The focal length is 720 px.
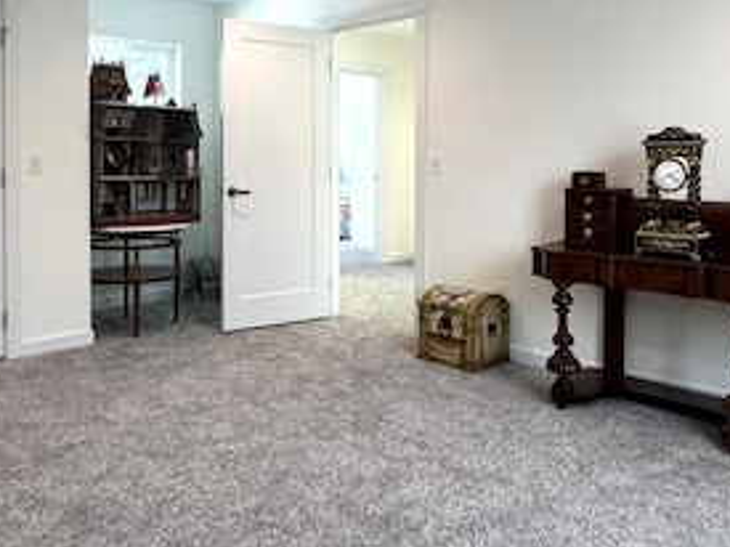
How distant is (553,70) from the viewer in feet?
12.9

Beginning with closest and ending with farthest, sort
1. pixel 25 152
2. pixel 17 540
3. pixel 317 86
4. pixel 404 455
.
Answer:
pixel 17 540
pixel 404 455
pixel 25 152
pixel 317 86

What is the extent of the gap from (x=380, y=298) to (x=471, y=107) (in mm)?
2169

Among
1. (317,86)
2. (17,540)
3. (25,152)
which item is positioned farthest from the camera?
(317,86)

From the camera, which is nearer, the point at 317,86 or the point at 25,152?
the point at 25,152

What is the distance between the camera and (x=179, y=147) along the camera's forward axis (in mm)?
5476

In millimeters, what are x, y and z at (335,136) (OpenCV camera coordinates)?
(-222, -1030, 5232)

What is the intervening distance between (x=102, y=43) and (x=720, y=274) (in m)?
4.65

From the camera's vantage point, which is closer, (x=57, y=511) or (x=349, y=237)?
(x=57, y=511)

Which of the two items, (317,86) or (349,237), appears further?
(349,237)

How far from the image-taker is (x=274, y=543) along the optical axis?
232 cm

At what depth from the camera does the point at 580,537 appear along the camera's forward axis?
2392 millimetres

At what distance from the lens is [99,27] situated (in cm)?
528

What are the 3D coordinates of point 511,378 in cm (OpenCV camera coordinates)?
(77, 53, 404)

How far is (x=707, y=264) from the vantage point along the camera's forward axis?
10.1 feet

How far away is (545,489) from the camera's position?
271cm

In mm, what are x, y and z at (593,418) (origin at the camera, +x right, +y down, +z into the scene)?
(1021, 620, 3441)

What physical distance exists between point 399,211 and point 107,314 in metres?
3.69

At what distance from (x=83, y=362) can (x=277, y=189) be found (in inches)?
65.5

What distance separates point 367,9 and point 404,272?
10.5 feet

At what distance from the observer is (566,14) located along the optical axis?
385 cm

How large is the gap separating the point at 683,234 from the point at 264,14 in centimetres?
380

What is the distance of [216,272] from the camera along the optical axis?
6127mm
